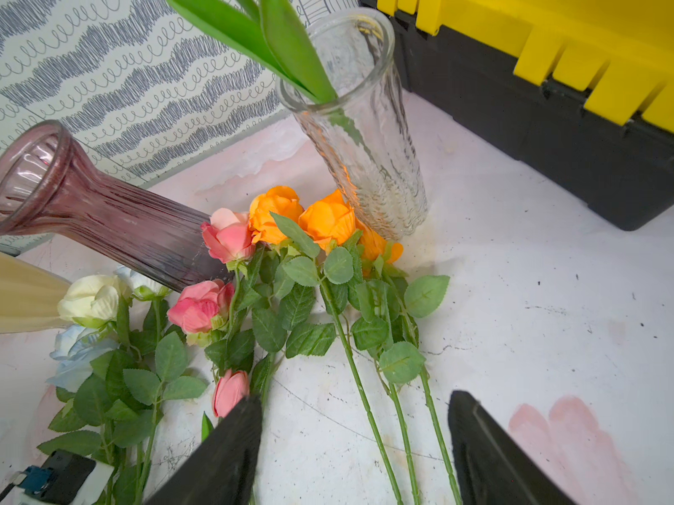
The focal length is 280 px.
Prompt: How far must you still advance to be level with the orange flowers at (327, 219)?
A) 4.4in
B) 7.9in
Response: B

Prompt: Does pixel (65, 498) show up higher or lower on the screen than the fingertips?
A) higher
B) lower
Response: B

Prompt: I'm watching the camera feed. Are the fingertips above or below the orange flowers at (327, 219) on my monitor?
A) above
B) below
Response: B

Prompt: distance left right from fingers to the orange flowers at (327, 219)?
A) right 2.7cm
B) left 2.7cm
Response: B

